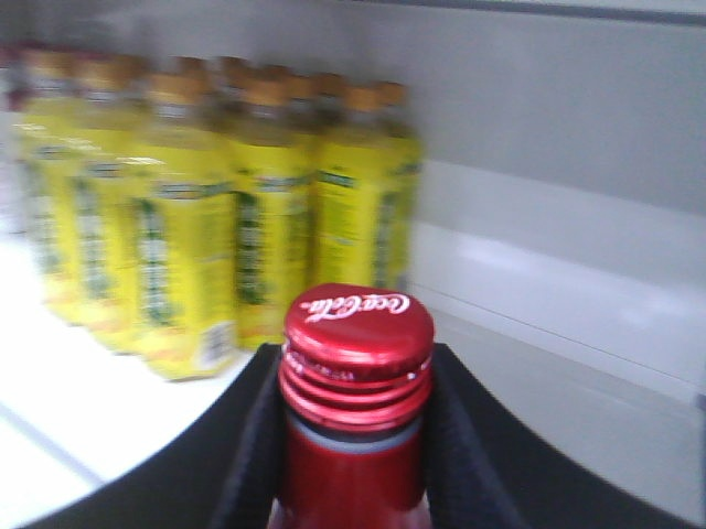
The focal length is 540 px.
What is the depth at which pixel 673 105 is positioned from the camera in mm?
423

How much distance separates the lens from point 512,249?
518 mm

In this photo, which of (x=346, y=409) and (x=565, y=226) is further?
(x=565, y=226)

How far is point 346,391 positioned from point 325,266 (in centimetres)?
38.0

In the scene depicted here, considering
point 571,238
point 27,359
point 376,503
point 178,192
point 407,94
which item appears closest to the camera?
point 376,503

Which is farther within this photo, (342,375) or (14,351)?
(14,351)

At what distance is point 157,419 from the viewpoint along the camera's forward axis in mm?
371

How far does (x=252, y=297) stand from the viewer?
430mm

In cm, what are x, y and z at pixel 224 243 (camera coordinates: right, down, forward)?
(-9.3, -0.3, 39.0)

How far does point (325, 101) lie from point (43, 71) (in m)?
0.242

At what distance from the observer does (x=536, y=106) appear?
0.477 metres

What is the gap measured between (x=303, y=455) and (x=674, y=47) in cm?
46.0

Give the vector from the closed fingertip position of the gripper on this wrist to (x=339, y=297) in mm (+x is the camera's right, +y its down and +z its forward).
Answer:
(-3, -20, -16)

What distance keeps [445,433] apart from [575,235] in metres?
0.442

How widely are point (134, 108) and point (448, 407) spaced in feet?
1.332

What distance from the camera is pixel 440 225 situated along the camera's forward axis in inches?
21.59

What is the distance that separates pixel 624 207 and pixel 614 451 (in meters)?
0.195

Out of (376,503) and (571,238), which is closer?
(376,503)

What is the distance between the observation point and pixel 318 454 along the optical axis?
0.243 ft

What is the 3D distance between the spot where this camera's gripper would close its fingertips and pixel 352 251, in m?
0.333

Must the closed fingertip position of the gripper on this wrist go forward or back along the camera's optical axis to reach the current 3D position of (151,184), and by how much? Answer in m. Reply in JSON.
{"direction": "forward", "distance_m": 0.237}

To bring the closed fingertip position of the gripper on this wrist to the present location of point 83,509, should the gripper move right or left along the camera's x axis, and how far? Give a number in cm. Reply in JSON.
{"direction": "left", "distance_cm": 3.1}

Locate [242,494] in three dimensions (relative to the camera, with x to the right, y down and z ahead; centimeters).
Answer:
(-1.4, 3.0, 6.7)

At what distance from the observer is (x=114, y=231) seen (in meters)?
0.394

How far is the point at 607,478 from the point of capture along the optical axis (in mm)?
377

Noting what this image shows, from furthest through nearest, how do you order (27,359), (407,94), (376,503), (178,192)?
(407,94), (27,359), (178,192), (376,503)

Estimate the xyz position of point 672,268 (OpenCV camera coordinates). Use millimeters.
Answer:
(261, 17, 449)
